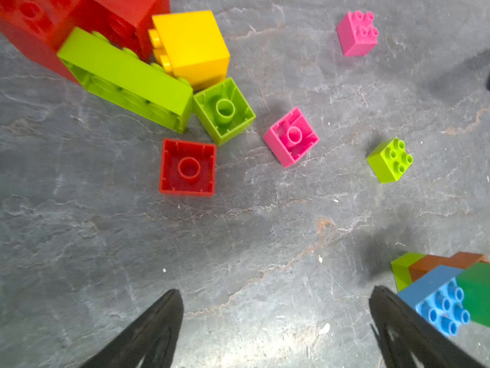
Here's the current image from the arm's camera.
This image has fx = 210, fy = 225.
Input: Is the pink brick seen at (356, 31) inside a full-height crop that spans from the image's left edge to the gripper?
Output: no
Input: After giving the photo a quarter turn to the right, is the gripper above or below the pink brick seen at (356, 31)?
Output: above
